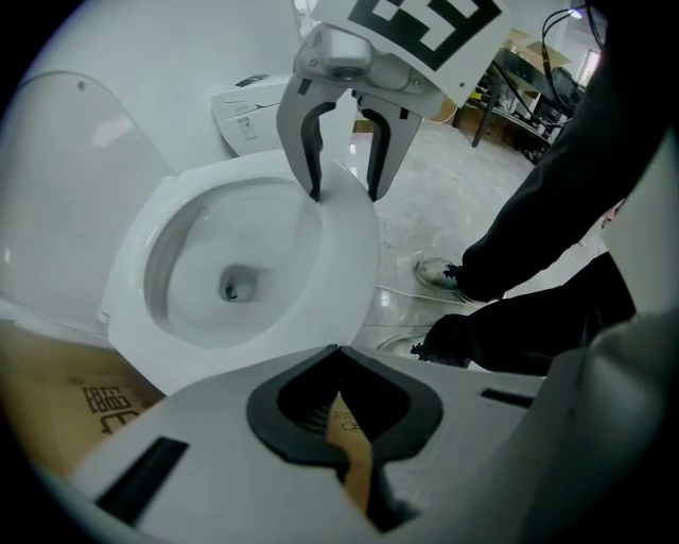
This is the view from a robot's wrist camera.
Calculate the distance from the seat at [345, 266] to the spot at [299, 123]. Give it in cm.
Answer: approx. 12.2 cm
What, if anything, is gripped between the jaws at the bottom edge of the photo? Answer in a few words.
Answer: Nothing that can be seen
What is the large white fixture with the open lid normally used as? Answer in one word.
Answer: Toilet
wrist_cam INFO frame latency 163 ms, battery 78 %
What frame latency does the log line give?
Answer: The log line gives a frame latency of 163 ms.
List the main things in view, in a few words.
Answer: Toilet, two grippers, person's legs, shoes, cardboard box
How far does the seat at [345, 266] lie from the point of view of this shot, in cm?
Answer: approx. 14.1 cm
